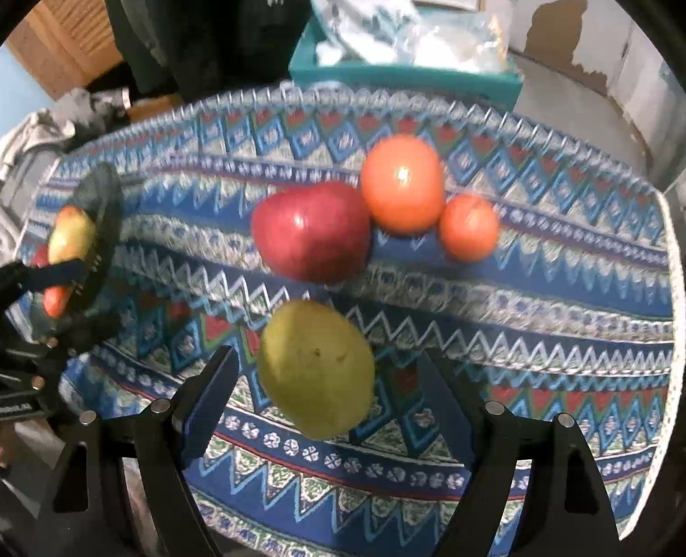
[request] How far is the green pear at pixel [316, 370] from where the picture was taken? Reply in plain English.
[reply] In this image, the depth of the green pear at pixel [316, 370] is roughly 11.8 cm.
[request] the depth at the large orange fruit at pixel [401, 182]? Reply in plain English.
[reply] In this image, the depth of the large orange fruit at pixel [401, 182] is roughly 15.4 cm.
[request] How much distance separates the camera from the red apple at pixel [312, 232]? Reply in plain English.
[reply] From the viewpoint of this photo, the red apple at pixel [312, 232] is 14.0 cm away.
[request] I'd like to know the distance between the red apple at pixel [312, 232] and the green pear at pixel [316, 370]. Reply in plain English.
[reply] The real-world distance between the red apple at pixel [312, 232] and the green pear at pixel [316, 370] is approximately 6.9 cm.
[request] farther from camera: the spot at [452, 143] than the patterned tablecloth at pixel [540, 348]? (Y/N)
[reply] Y
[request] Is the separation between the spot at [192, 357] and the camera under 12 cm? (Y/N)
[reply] N
